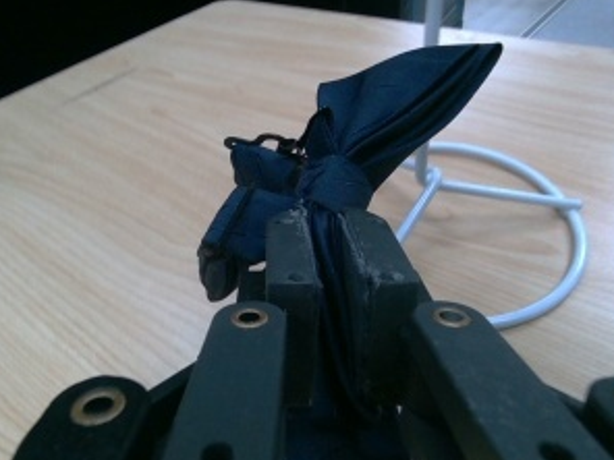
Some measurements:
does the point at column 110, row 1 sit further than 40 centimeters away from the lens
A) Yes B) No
A
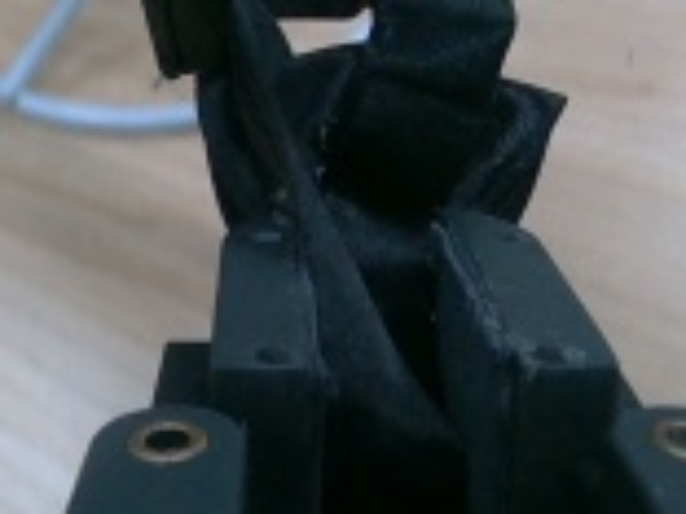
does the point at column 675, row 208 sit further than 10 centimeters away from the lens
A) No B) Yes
B
